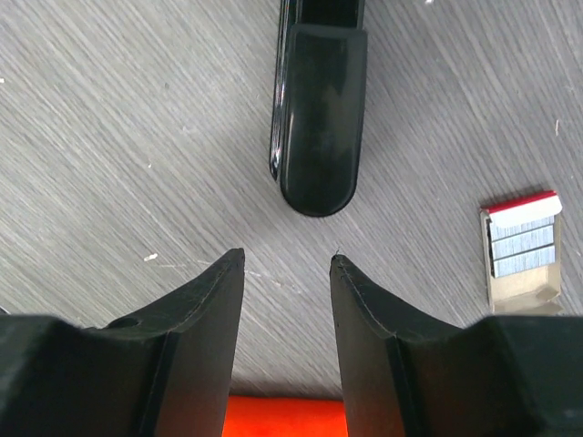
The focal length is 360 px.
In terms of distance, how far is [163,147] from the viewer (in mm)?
183

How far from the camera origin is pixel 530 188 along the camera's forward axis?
7.81 inches

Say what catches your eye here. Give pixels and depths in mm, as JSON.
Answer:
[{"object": "staples", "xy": [521, 251], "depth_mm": 201}, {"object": "black stapler", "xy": [319, 128], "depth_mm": 118}, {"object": "grey wood-grain table", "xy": [109, 137], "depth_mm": 180}]

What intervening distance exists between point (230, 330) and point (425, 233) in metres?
0.14

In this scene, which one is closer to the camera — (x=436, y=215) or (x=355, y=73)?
(x=355, y=73)

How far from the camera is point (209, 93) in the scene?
0.17 m

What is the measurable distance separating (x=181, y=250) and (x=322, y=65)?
0.441 ft

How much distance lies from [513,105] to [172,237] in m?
0.20

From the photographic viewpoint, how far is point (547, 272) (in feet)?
0.69

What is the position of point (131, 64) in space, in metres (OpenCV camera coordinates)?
(-0.077, -0.073, 0.168)

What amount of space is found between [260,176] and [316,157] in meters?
0.07

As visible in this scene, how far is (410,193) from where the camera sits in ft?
0.65

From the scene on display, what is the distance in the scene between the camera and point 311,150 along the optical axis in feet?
0.39

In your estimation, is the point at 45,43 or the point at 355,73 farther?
the point at 45,43

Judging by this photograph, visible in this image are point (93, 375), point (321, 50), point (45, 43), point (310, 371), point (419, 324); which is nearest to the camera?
point (93, 375)

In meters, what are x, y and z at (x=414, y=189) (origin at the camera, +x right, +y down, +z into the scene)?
(0.067, -0.016, 0.196)

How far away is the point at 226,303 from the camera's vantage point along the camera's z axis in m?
0.11

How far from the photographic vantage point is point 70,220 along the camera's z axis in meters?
0.20
